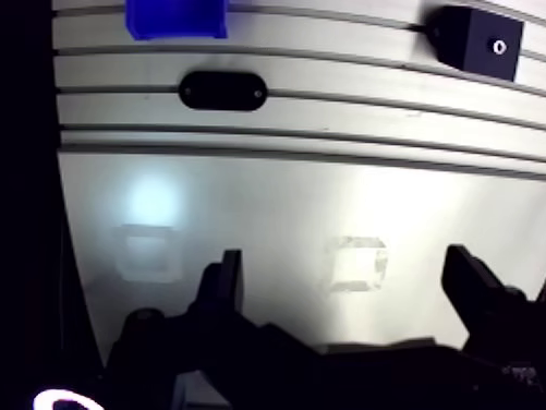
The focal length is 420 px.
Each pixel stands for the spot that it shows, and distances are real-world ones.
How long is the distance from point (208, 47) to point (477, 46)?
30.7cm

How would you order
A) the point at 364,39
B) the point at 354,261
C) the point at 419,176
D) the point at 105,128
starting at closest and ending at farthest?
1. the point at 364,39
2. the point at 105,128
3. the point at 419,176
4. the point at 354,261

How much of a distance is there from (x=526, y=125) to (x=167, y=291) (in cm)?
58.8

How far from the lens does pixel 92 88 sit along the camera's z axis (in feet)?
1.564

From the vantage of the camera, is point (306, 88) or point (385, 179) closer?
point (306, 88)

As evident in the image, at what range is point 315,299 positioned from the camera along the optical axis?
627 mm

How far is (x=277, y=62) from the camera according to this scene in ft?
1.548

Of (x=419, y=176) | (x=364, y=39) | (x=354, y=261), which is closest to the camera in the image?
(x=364, y=39)

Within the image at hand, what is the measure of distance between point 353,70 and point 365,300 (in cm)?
35.1

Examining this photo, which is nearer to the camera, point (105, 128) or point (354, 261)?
point (105, 128)

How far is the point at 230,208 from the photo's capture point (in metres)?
0.546

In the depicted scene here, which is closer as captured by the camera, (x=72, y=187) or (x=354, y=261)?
(x=72, y=187)

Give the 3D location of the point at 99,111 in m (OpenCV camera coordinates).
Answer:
(-0.218, -0.118, 0.486)

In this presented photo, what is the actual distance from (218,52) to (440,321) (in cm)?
55.8

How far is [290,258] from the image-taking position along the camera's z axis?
1.930 feet

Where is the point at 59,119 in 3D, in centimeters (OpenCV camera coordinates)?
(-27.7, -11.2, 48.4)

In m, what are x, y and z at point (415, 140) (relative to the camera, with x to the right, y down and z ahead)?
(0.187, -0.085, 0.524)

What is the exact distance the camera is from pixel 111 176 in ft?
1.685

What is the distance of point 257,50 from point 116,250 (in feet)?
1.099

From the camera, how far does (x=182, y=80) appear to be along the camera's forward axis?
0.466m

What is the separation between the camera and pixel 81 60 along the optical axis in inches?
17.87

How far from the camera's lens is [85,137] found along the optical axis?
19.74 inches

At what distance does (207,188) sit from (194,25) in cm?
20.5
